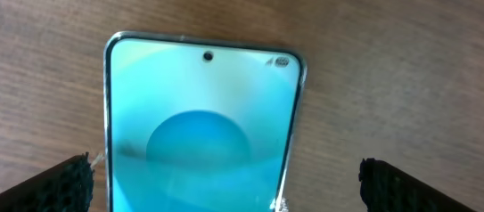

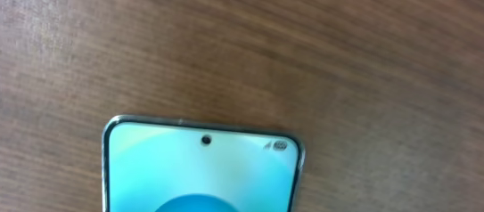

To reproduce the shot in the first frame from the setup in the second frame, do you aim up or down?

Down.

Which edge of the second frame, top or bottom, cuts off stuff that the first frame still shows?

Bottom.

